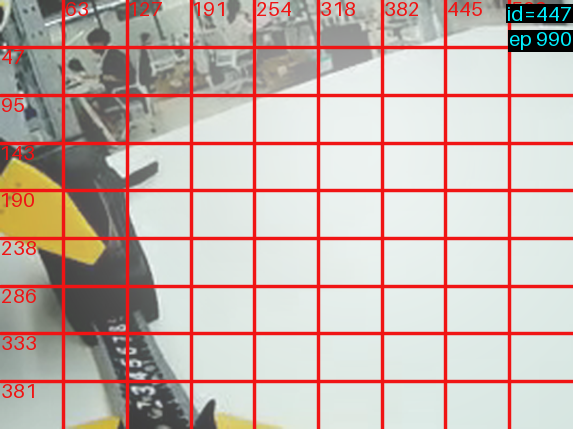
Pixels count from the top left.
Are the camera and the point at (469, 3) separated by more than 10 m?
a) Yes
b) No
b)

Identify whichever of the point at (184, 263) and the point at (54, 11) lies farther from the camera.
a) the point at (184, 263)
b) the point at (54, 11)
b)

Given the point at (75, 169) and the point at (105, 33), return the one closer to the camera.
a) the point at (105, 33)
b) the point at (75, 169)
b)

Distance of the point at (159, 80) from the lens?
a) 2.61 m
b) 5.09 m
b)

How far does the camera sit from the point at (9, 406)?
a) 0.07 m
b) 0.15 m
b)

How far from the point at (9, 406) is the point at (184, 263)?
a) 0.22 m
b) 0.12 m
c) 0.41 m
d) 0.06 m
b)

